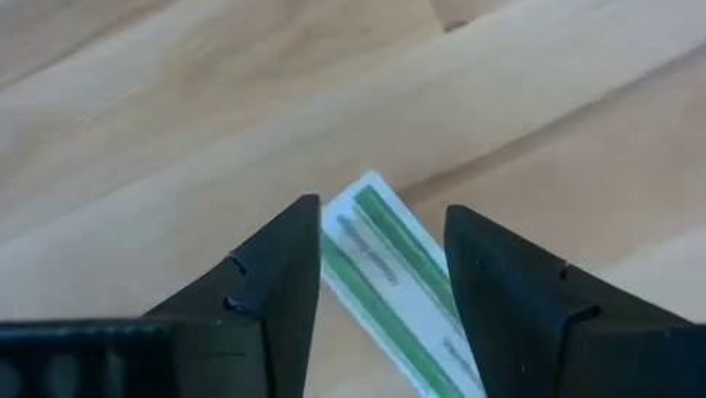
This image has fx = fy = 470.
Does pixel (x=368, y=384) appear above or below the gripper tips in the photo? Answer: Below.
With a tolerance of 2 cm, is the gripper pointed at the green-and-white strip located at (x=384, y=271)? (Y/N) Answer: N.
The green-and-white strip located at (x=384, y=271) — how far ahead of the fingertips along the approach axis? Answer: About 1.1 in.
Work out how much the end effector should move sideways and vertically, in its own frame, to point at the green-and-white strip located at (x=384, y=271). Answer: Right: 0.1 in, down: 1.3 in.
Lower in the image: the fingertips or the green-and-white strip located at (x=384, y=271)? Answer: The green-and-white strip located at (x=384, y=271).
